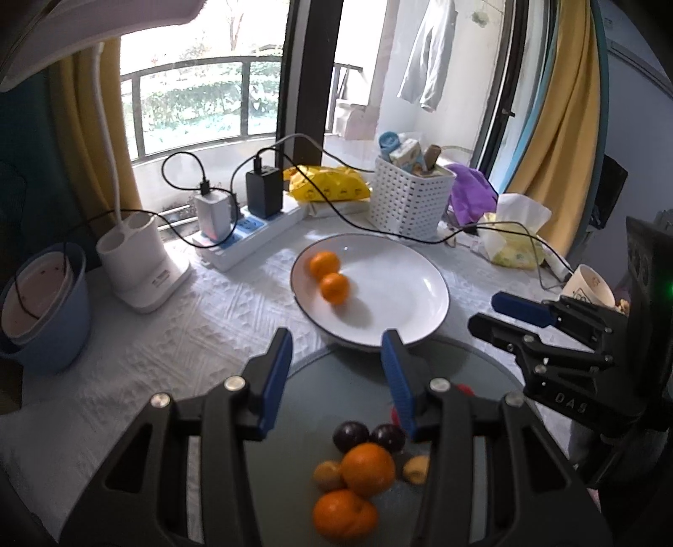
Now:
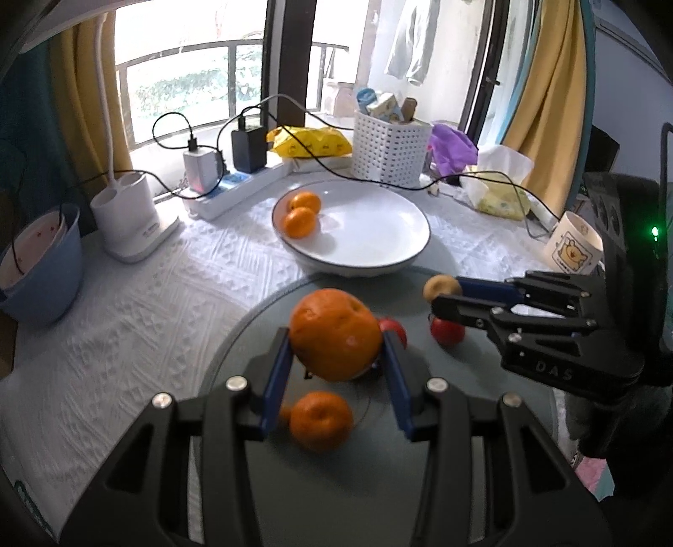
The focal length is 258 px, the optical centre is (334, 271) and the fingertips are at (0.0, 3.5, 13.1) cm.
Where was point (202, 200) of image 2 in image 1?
[216, 250]
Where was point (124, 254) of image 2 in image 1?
[134, 304]
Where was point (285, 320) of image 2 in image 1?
[305, 395]
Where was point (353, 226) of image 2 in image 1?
[372, 289]
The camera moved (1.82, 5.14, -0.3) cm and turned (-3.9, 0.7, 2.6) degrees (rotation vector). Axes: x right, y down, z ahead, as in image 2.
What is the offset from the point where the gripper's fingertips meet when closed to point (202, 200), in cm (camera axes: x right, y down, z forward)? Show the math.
Match in image 1: (216, 250)
Lens distortion: too large to triangulate
Estimated depth ~ 28.9 cm
Right of the camera ~ -16.8 cm
Down from the camera ~ -9.1 cm
From the fingertips = (right, down, depth) - fingertips = (-16.8, -9.1, 28.9) - (0.0, 3.5, 13.1) = (-16.8, -12.6, 15.8) cm
If I closed now, would that point be between the fingertips? no
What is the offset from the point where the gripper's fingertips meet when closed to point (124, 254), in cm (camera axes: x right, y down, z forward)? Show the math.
Match in image 1: (134, 304)
Lens distortion: too large to triangulate
Estimated depth ~ 22.6 cm
Right of the camera ~ -24.5 cm
Down from the camera ~ -2.0 cm
From the fingertips = (right, down, depth) - fingertips = (-24.5, -2.0, 22.6) - (0.0, 3.5, 13.1) = (-24.5, -5.5, 9.5) cm
If I closed now, would that point be between the fingertips? no
